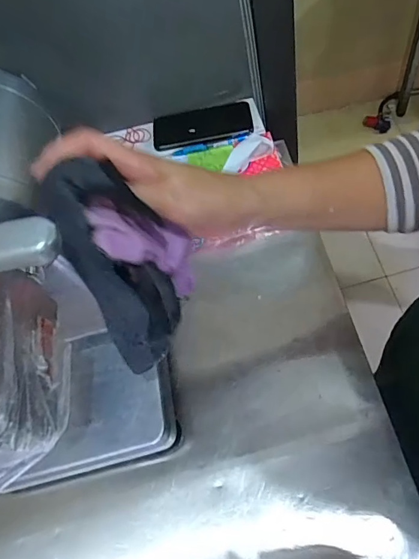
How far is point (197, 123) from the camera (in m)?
0.705
